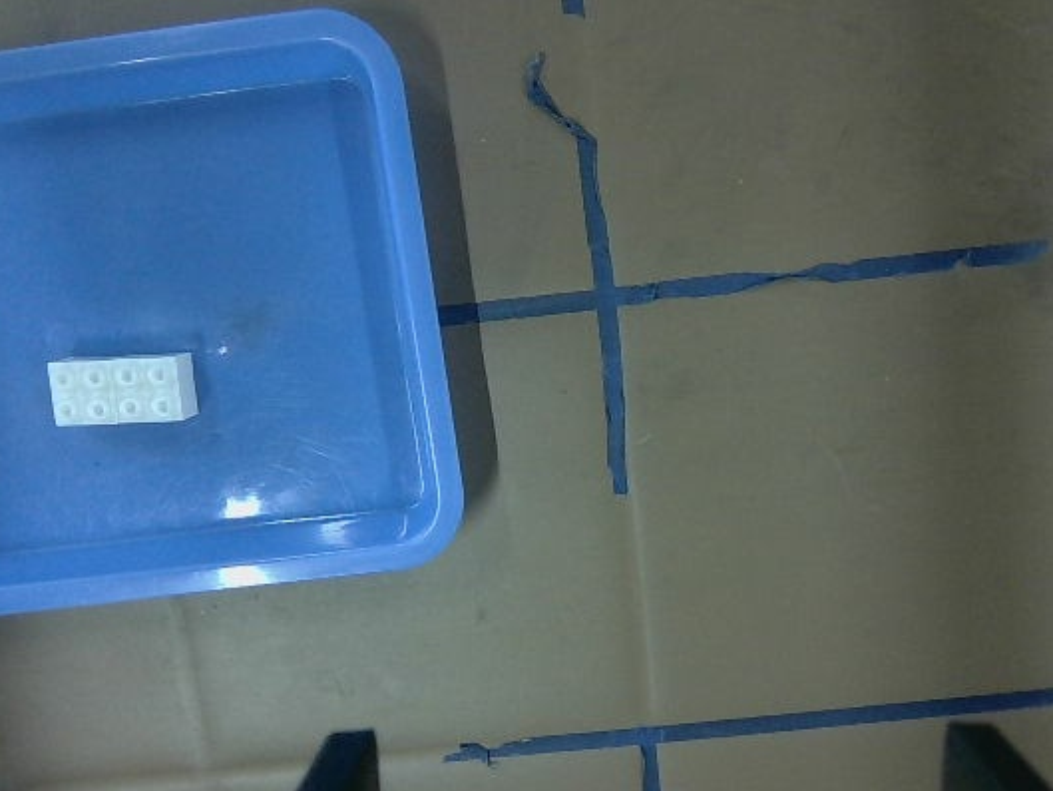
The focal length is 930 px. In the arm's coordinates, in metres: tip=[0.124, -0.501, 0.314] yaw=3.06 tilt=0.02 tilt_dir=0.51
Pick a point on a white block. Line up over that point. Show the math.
White block: at (120, 391)
Where the gripper would land: (620, 450)
Offset right in the image ≈ -0.246 m
Offset up in the image ≈ 0.039 m
Image right, in the arm's axes = (cos(yaw), sin(yaw)) = (cos(3.06), sin(3.06)) = (-0.997, 0.082)
Image up, in the arm's axes = (-sin(yaw), cos(yaw)) = (-0.082, -0.997)
Move = offset right · image right + offset up · image up = -0.246 · (-0.997, 0.082) + 0.039 · (-0.082, -0.997) = (0.242, -0.059) m
New position = tip + move = (0.124, -0.501) + (0.242, -0.059) = (0.366, -0.560) m
Length of the move = √(0.242² + (-0.059)²) = 0.249 m
Already lined up (within 0.02 m)? 0.249 ≥ 0.02, so no
